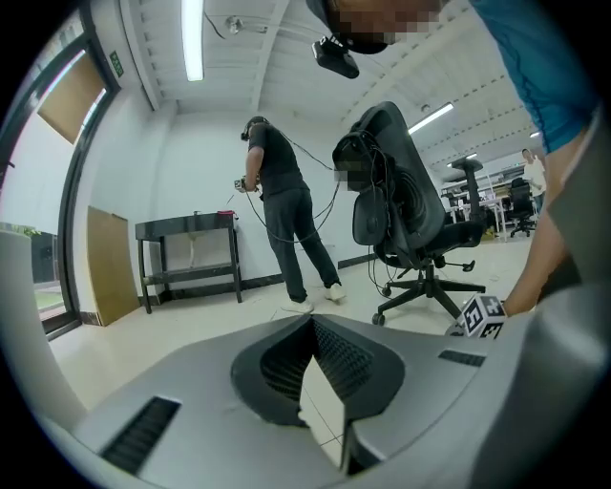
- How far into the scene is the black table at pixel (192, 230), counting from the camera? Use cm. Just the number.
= 105.6
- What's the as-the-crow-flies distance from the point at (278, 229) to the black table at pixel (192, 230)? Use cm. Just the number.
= 83.7
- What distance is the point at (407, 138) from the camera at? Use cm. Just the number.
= 42.0
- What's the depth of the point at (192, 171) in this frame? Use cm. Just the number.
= 144.2
